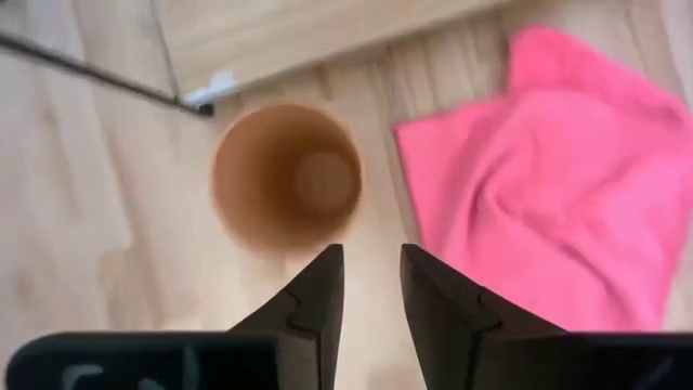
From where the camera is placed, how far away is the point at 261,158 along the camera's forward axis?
0.784 feet

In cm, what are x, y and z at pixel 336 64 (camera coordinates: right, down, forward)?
(-0.7, -11.6, 30.5)

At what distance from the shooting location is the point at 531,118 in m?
0.268

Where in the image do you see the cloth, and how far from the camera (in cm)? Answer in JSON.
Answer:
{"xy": [541, 185], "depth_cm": 27.0}

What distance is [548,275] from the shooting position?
0.275m

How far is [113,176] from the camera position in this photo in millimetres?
334

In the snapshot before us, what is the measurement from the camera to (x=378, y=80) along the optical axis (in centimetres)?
30.1

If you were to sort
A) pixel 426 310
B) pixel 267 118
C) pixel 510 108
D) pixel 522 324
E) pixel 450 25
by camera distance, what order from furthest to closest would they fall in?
pixel 450 25 > pixel 510 108 > pixel 267 118 > pixel 426 310 > pixel 522 324

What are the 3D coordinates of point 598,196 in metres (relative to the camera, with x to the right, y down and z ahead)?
(0.201, -0.001, 0.275)

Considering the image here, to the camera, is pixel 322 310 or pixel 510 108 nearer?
pixel 322 310

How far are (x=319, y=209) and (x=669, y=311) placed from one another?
0.297m

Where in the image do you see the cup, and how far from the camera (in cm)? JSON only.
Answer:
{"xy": [288, 172], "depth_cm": 29.9}

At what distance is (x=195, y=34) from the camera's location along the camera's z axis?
10.68 inches

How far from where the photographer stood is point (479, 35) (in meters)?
0.289

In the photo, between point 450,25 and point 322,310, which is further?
point 450,25

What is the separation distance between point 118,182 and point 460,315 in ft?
1.185

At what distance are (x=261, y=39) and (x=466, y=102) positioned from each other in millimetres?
172

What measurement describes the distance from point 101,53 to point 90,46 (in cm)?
1.4

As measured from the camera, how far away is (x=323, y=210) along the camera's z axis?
311mm
